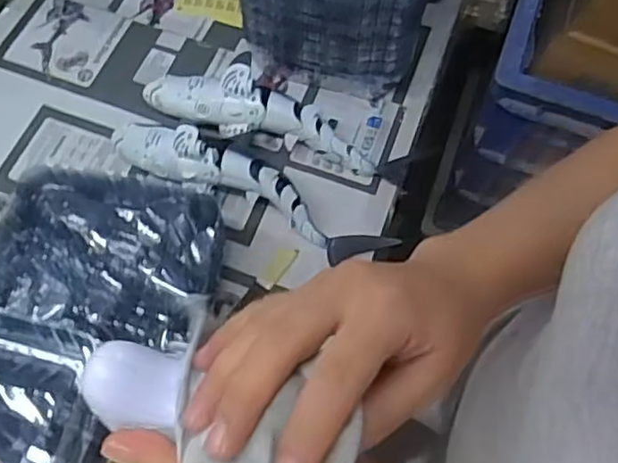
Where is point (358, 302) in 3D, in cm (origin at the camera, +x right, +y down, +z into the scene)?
(2.0, 2.8, 27.3)

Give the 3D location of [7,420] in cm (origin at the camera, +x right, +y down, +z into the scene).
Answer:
(-21.8, 13.4, 46.0)

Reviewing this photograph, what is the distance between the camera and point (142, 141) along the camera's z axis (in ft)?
2.232

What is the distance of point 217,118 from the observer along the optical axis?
0.718 meters

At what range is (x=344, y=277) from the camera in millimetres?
284

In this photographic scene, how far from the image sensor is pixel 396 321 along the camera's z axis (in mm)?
270

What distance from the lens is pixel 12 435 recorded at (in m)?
0.469

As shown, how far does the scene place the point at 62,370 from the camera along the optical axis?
50.7 centimetres

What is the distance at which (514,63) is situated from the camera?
2.302 ft

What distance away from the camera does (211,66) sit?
0.793m

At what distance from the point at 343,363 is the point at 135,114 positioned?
58.5 centimetres

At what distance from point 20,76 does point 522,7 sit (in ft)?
2.034

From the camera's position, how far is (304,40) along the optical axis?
688 millimetres

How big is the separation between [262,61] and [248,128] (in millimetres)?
113

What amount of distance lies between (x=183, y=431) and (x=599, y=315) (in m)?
0.172

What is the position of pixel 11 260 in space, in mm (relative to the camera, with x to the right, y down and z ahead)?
(-297, 27, 620)
